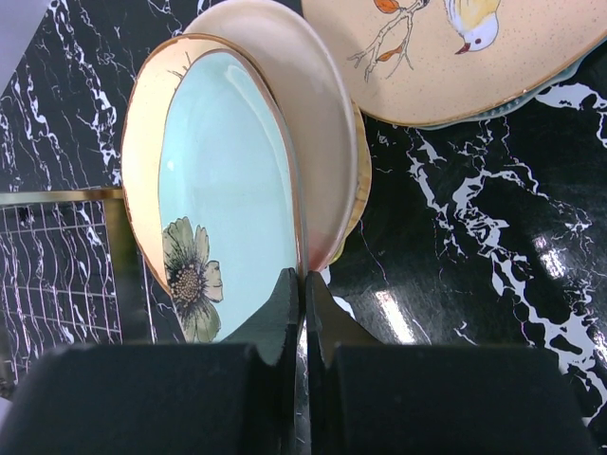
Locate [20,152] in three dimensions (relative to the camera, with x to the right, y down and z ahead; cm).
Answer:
(-46.8, -13.0, 59.9)

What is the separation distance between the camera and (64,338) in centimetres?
58.6

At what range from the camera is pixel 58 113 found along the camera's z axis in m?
0.529

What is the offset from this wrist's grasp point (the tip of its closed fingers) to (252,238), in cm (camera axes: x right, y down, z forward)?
(-2.7, -1.6, 4.8)

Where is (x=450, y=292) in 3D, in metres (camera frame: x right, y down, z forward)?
(0.106, 0.045, 0.276)

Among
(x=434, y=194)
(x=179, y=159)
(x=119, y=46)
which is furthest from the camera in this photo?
(x=119, y=46)

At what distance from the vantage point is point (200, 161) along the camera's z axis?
0.231 m

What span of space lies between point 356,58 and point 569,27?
127 mm

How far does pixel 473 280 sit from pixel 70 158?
1.780ft

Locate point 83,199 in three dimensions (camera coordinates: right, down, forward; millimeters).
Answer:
(-197, -28, 325)

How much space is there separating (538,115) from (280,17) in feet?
0.567

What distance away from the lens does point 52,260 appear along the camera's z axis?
58.2cm

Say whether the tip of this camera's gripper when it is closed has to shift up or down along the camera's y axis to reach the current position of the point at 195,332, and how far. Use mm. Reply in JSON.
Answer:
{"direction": "down", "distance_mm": 48}

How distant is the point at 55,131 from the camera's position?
0.537m

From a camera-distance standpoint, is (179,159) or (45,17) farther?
(45,17)

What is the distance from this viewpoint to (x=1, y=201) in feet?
0.907

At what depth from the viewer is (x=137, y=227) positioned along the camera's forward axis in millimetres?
316

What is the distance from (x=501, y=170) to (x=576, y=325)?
11.2 cm

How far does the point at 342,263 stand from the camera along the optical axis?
319 millimetres

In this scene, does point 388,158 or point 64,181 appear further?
point 64,181

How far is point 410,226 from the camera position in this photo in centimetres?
28.6

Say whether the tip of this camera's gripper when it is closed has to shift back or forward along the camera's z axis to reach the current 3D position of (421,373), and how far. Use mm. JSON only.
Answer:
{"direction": "back", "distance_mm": 117}

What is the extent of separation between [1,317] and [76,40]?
55.0 cm

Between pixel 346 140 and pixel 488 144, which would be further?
pixel 488 144

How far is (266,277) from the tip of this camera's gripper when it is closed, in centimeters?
4.4

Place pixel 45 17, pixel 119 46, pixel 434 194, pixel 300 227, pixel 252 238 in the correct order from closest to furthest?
pixel 300 227
pixel 252 238
pixel 434 194
pixel 119 46
pixel 45 17

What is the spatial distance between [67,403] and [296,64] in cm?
20.5
